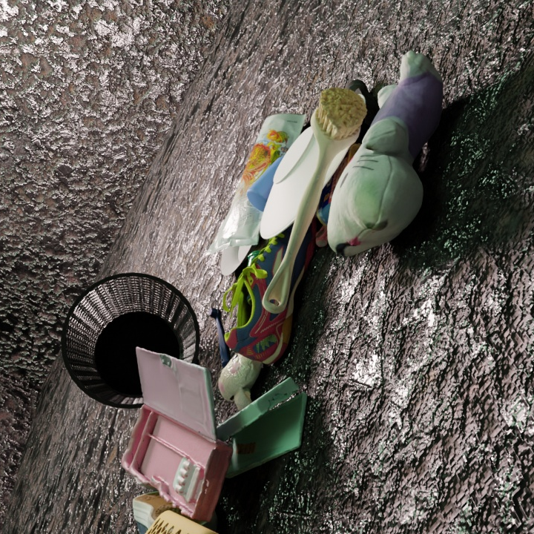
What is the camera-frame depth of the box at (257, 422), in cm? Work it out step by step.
Opposite edges: (291, 378), (226, 477)
Actual size across the line of sight ≈ 14.4 cm
Size in the image = √((291 − 226)² + (477 − 378)²) = 118 px
Focal length ≈ 680 px
Distance = focal length × actual size / size in the image = 680 × 14.4 / 118 = 83.0 cm
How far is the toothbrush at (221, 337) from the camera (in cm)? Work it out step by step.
Opposite edges: (212, 307), (225, 365)
Actual size across the line of sight ≈ 10.0 cm
Size in the image = √((225 − 212)² + (365 − 307)²) = 59 px
Distance = focal length × actual size / size in the image = 680 × 10.0 / 59 = 115.3 cm
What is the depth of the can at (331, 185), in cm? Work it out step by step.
Opposite edges: (353, 143), (320, 222)
Actual size across the line of sight ≈ 10.5 cm
Size in the image = √((353 − 320)² + (222 − 143)²) = 86 px
Distance = focal length × actual size / size in the image = 680 × 10.5 / 86 = 83.0 cm
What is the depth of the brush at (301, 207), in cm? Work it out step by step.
Opposite edges: (354, 90), (263, 306)
Actual size across the line of sight ≈ 26.6 cm
Size in the image = √((354 − 263)² + (306 − 90)²) = 234 px
Distance = focal length × actual size / size in the image = 680 × 26.6 / 234 = 77.3 cm
